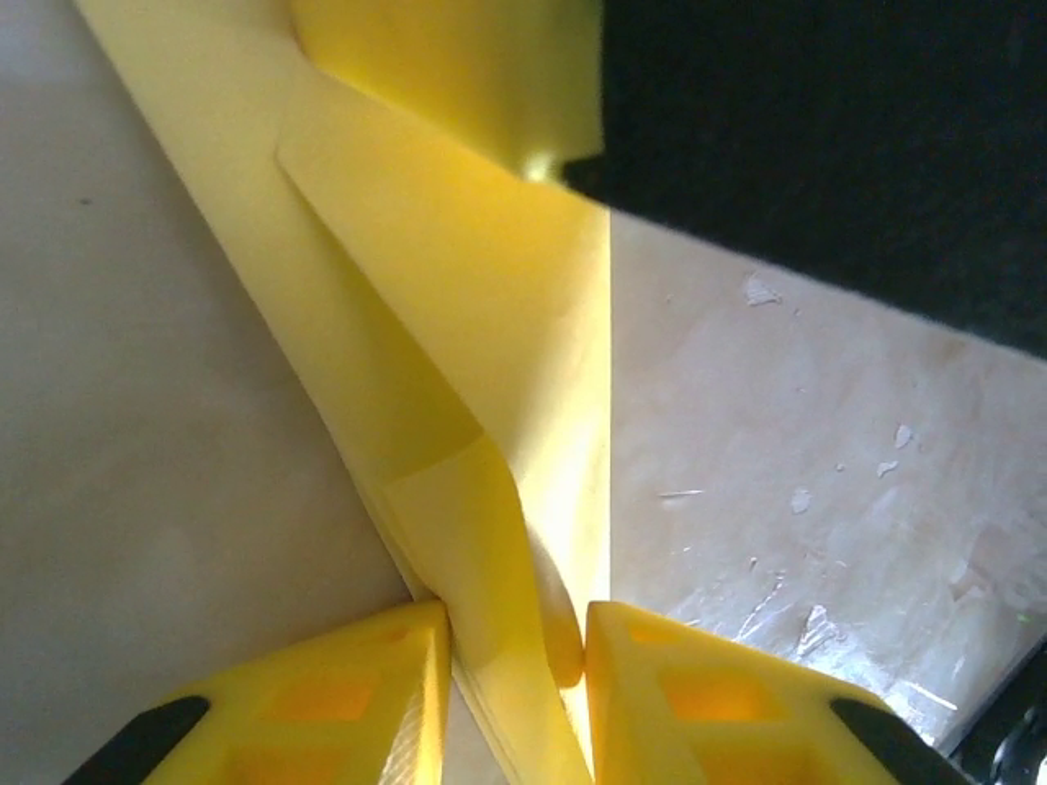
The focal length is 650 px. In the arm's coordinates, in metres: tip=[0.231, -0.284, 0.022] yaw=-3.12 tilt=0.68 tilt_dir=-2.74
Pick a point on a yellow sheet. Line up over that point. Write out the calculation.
Yellow sheet: pixel (427, 287)
Going straight down, the gripper lands at: (513, 629)
Error right in the picture: about -0.010 m
Error up in the picture: about 0.049 m
Picture right, in the arm's axes = (cos(yaw), sin(yaw)) = (cos(-3.12), sin(-3.12)) = (-1.000, -0.022)
Picture up, in the arm's axes = (-sin(yaw), cos(yaw)) = (0.022, -1.000)
Move = error right * picture right + error up * picture up = -0.010 * (-1.000, -0.022) + 0.049 * (0.022, -1.000) = (0.011, -0.049) m
New position = tip + move = (0.231, -0.284) + (0.011, -0.049) = (0.242, -0.333) m
Distance to move = sqrt(0.011^2 + (-0.049)^2) = 0.050 m
Lined up to begin with (within 0.02 m)? 0.050 >= 0.02, so no
